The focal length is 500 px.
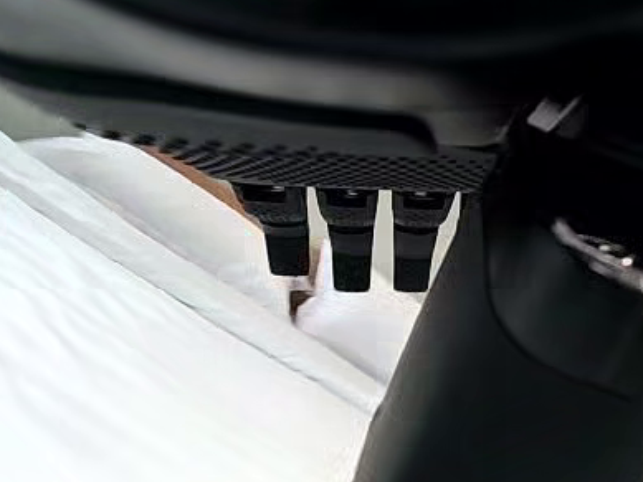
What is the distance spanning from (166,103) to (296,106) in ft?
0.051

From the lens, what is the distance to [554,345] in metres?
0.062

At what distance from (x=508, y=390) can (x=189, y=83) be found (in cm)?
5.7

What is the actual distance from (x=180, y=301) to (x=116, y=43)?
74.9cm

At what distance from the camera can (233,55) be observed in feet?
0.198

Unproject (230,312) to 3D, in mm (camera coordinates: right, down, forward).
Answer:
(-138, 113, 800)

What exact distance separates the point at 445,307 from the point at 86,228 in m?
0.848

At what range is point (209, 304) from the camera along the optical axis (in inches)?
31.57

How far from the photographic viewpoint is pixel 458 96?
0.061 meters

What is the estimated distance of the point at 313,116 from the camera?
66 millimetres

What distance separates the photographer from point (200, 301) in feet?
2.633

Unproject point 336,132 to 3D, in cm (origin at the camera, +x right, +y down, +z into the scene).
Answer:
(0.2, -1.4, 6.8)

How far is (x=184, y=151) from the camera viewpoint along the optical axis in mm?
80

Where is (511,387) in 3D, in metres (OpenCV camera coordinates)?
(0.027, 0.021, 0.067)

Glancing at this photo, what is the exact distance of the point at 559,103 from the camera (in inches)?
2.34

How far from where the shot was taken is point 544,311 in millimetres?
61
